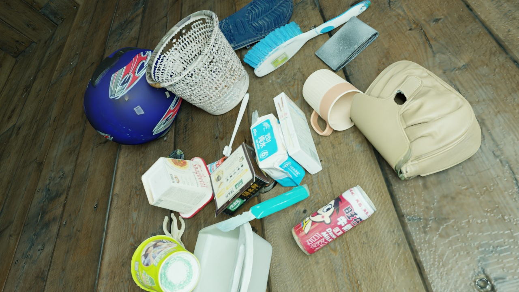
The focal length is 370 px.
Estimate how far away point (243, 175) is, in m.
0.728
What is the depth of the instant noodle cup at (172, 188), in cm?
81.1
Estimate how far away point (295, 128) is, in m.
0.713
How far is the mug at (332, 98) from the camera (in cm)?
72.5
